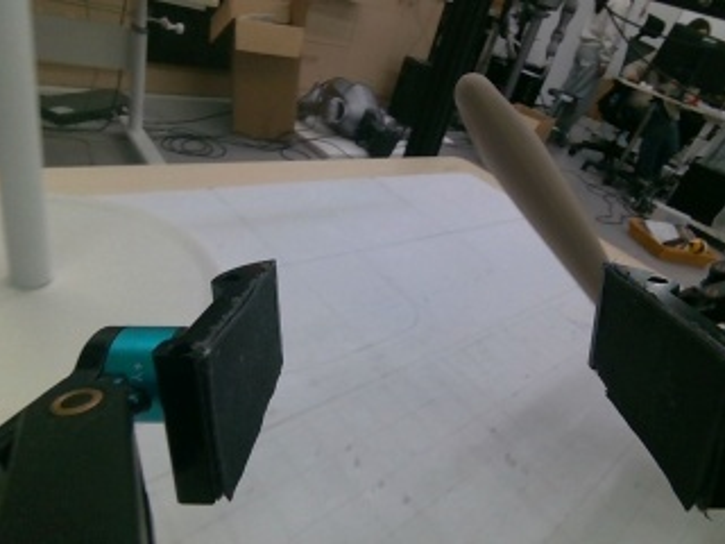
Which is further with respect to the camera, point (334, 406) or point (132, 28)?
point (132, 28)

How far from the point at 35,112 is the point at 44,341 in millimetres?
112

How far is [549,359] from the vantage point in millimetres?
373

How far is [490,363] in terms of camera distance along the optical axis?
0.349 metres

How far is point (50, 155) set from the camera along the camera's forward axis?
175.9 cm

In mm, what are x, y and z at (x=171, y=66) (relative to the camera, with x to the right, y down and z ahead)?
(-944, -1015, 2479)

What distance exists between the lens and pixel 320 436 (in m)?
0.261

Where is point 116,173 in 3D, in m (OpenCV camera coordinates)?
(-0.213, -0.086, 0.439)

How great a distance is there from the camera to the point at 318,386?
29.0 centimetres

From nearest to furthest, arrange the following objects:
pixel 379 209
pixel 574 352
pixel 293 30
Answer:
pixel 574 352, pixel 379 209, pixel 293 30

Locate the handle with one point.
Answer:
(531, 171)

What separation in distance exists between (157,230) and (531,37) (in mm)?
3684

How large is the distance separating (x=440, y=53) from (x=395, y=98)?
1952 millimetres

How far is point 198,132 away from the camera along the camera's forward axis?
2.257 m

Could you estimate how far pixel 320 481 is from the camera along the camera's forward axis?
239 millimetres

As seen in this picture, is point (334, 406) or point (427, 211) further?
point (427, 211)

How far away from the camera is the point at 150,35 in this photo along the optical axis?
2345 mm

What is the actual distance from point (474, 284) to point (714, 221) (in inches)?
132.30
